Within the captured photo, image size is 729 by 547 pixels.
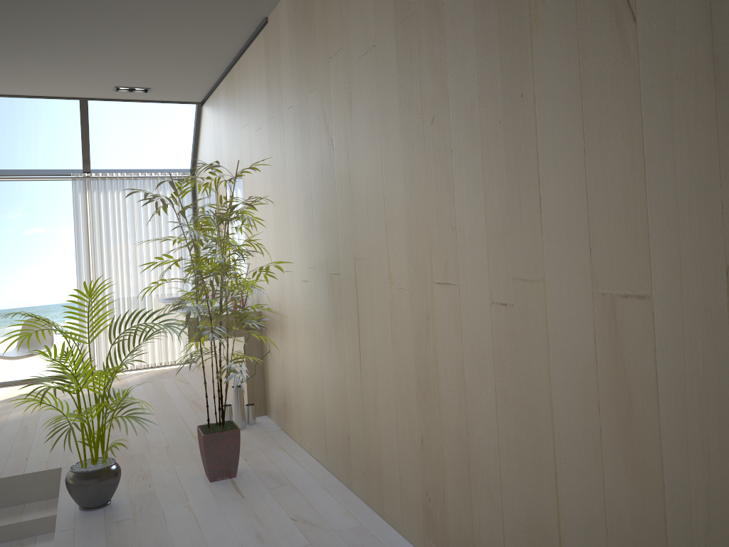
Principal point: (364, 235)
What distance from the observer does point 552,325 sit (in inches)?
68.6

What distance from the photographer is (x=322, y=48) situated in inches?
128

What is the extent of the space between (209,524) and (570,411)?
6.30ft

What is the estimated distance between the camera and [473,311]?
2.10 meters

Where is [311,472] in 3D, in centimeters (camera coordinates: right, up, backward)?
(-29, -130, -345)

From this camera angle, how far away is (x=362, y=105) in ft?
9.30

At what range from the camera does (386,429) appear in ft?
9.08

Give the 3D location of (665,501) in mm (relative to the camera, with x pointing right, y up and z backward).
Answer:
(681, -601, -1423)

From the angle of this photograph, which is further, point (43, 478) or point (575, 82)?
point (43, 478)

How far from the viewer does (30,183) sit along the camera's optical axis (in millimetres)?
15515

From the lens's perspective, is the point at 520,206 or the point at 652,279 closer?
the point at 652,279

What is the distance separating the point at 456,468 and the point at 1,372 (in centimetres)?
1592

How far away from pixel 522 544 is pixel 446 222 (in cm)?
105

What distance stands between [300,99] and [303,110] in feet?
0.31

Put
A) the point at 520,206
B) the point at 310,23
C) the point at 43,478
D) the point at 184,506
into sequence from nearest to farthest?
1. the point at 520,206
2. the point at 184,506
3. the point at 310,23
4. the point at 43,478

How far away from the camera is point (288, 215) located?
3.93 metres

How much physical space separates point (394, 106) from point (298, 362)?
1937 millimetres

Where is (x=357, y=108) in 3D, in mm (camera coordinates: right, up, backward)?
(-34, 583, -2893)

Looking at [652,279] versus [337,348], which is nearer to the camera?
[652,279]

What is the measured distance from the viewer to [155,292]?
6754 millimetres

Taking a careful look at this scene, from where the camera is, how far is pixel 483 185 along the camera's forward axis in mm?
2013

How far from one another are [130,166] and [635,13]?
16.4 m

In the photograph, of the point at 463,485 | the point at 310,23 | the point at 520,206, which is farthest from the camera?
the point at 310,23
